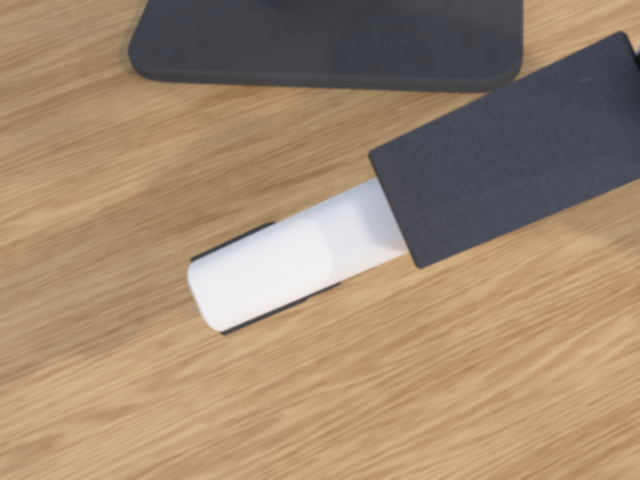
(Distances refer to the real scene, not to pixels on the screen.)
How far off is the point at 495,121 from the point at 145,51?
0.316 m

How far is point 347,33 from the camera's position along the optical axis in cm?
43.8

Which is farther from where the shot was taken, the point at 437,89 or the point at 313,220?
the point at 437,89

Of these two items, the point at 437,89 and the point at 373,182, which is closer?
the point at 373,182

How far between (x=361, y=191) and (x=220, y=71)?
25.6 centimetres

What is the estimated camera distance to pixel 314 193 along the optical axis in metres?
0.383

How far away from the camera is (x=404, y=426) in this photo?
0.307m

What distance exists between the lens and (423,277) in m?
0.348

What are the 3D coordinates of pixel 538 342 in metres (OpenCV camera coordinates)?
(0.089, 0.042, 0.324)

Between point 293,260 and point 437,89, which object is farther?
point 437,89

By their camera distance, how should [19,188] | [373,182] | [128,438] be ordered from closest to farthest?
[373,182]
[128,438]
[19,188]

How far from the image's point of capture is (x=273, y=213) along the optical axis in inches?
14.85

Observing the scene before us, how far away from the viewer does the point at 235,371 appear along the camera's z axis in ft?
1.075

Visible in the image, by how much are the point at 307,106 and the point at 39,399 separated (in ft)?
0.650

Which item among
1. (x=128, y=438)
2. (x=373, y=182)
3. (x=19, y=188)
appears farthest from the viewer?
(x=19, y=188)

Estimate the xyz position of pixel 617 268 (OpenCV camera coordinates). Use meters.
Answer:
(0.128, 0.012, 0.342)

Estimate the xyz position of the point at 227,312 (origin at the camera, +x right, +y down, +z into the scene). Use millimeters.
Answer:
(-24, 19, 207)

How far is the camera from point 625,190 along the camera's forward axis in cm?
36.7

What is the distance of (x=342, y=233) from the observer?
0.195 metres

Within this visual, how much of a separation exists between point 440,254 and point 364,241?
0.077ft

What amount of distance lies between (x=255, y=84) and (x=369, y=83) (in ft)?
0.205

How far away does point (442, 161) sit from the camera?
0.175 metres

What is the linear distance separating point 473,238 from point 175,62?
0.989ft
